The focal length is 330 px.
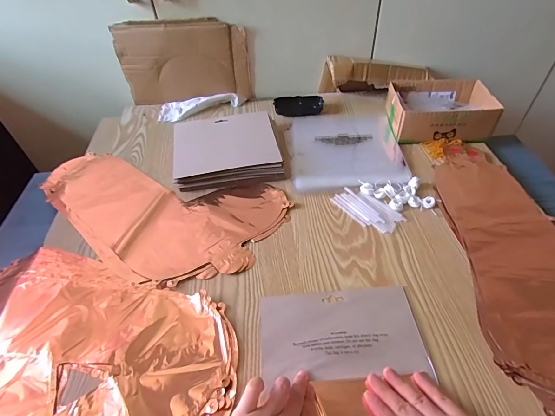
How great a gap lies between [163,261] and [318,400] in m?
0.29

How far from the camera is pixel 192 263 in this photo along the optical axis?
49.7cm

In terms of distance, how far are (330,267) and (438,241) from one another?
0.17 meters

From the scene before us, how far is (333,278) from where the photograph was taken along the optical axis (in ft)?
1.55

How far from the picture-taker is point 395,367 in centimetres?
38.4

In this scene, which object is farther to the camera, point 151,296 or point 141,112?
point 141,112

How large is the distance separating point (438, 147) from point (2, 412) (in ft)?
2.50

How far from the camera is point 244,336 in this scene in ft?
1.38

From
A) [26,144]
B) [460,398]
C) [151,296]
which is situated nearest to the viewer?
[460,398]

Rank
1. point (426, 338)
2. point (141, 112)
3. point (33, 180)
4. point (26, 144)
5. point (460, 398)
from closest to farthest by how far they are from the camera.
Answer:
point (460, 398), point (426, 338), point (33, 180), point (141, 112), point (26, 144)

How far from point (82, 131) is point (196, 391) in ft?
3.14

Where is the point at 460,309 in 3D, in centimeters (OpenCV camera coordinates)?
(23.7, 13.1, 43.2)

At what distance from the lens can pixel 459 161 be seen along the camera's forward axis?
0.61 m

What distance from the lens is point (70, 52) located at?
3.109 ft

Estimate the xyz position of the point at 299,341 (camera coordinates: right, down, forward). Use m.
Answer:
(0.027, 0.165, 0.412)

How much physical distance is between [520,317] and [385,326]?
0.17 m

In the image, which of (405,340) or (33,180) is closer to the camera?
(405,340)

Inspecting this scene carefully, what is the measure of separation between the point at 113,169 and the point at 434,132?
2.094 feet

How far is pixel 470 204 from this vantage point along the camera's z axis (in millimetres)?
554

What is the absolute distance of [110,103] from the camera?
106.0 cm

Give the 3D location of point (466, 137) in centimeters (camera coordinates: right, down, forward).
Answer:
(37.1, -13.9, 65.5)

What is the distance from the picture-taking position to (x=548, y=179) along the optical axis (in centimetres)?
61.0

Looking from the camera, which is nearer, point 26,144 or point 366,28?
point 366,28
